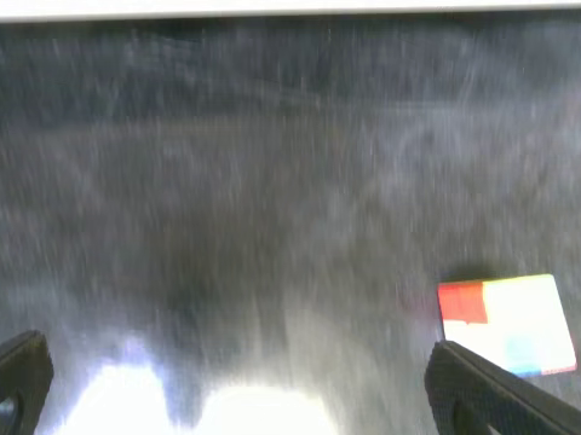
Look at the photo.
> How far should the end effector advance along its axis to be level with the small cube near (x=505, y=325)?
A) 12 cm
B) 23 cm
A
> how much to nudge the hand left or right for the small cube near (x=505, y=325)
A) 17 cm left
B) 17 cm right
B
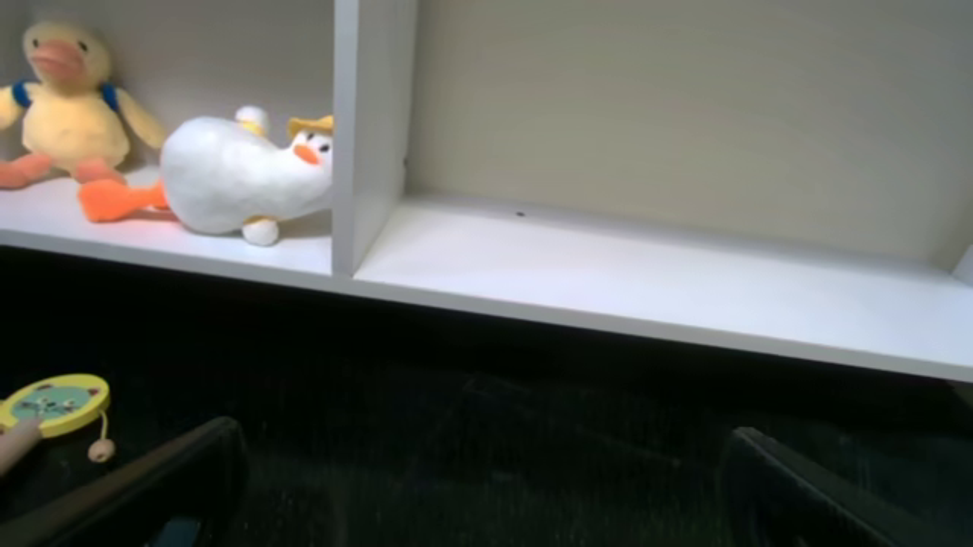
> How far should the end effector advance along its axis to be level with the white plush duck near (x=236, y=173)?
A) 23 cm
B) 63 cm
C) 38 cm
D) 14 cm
A
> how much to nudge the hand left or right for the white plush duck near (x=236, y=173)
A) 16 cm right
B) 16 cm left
B
